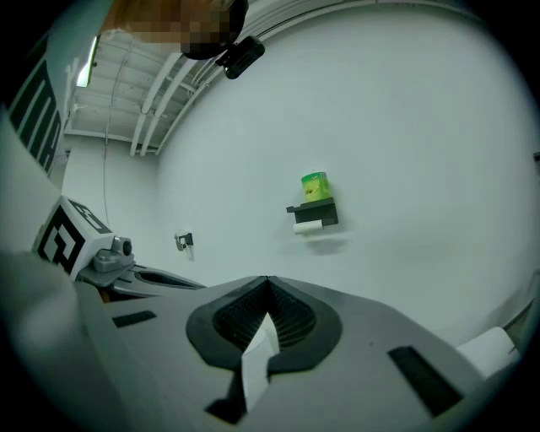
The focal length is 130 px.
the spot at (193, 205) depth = 97.0 centimeters
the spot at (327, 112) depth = 45.0 centimeters
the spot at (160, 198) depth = 149.6 centimeters
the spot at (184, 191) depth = 107.1 centimeters
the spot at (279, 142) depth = 57.7 centimeters
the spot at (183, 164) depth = 111.2 centimeters
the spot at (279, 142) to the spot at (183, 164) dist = 107.1 centimeters
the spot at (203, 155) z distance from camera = 91.6 centimeters
